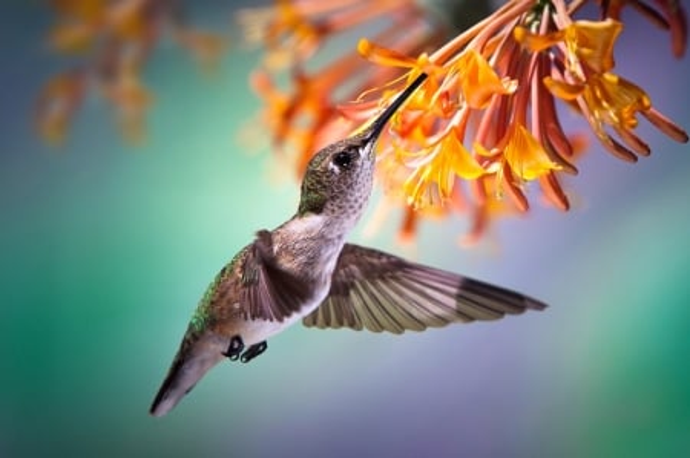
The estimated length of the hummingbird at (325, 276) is 0.081 m.
